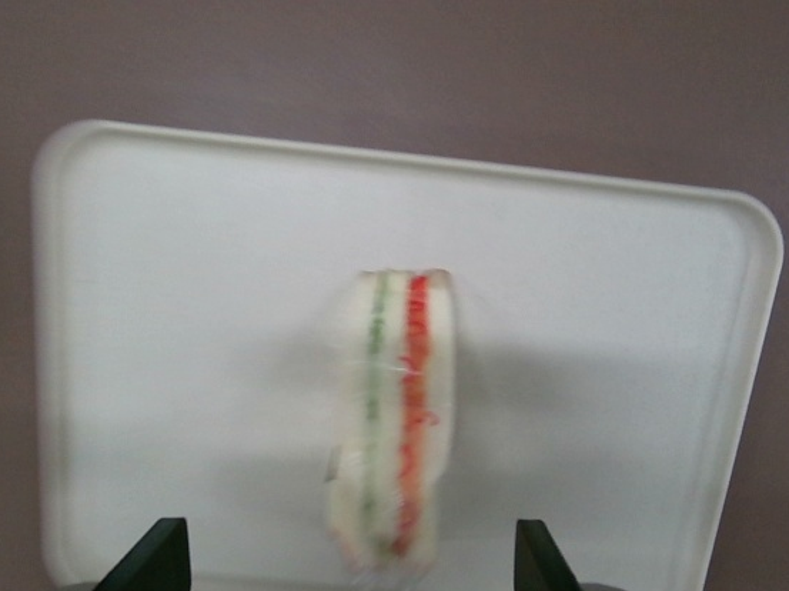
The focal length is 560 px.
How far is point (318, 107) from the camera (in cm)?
27.9
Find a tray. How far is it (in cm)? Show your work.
Pixel: (180, 286)
Endpoints: (38, 356), (741, 432)
Span in pixels = √((741 - 38)² + (432 - 356)²) = 707 px
Actual span ≈ 39.5 cm
Distance from the camera = focal length × actual span / span in pixels = 560 × 39.5 / 707 = 31.3 cm
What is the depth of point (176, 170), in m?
0.283
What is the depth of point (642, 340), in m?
0.302
